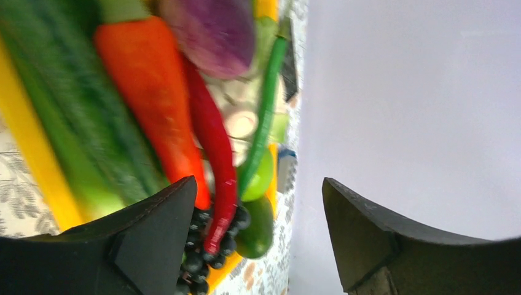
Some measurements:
> Zoomed in at the bottom of this image and scrolling up, which of the red chilli at (x=215, y=153) or the purple onion at (x=215, y=31) comes into view first?
A: the purple onion B: the red chilli
B: the red chilli
> Stitching this image onto the left end of a panorama, would the carrot at (x=153, y=98) sit nearer the stitch line than the far edge?
A: yes B: no
B: no
> Does a rightward nudge carry the carrot at (x=153, y=98) toward the centre or away from the centre of the image?
A: toward the centre B: away from the centre
A: toward the centre
